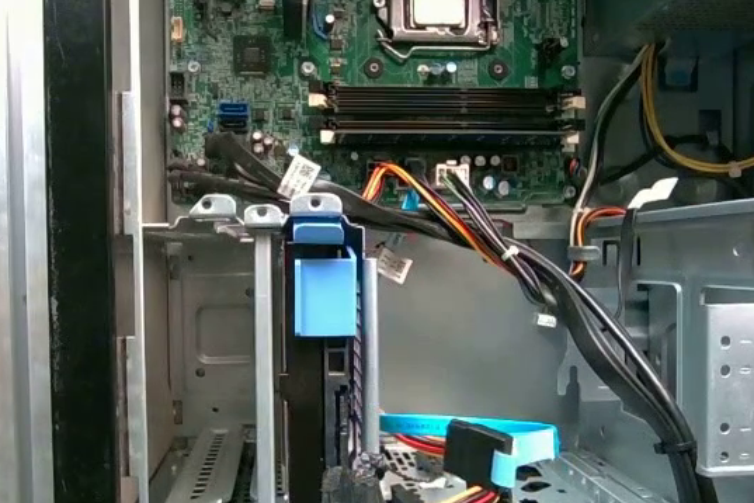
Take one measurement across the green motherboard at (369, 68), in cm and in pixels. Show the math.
Physical span ≈ 24.1 cm
Opposite edges: (170, 68), (577, 68)
Apparent span = 577 - 170 = 407 px
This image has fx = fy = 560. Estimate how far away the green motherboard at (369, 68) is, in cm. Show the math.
Distance from the camera = focal length × physical span / apparent span = 560 × 24.1 / 407 = 33.2 cm
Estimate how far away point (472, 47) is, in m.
0.328
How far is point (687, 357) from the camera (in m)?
0.247
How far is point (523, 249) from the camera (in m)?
0.283
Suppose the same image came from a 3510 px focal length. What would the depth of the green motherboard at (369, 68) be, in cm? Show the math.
Distance from the camera = focal length × physical span / apparent span = 3510 × 24.1 / 407 = 207.8 cm
